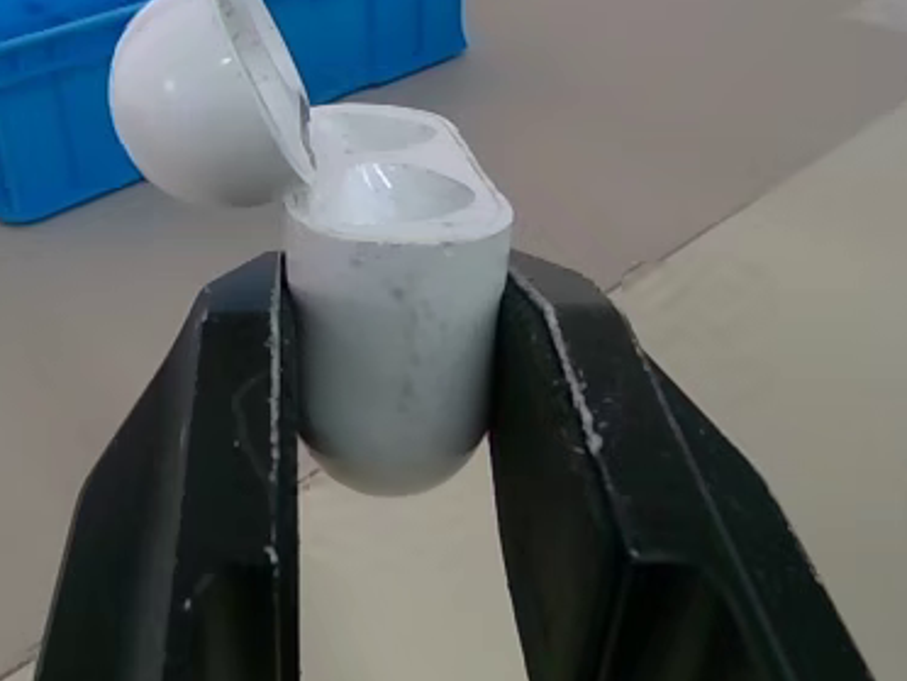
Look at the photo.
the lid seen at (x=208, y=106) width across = 1.7 cm
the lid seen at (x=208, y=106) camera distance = 7.8 cm
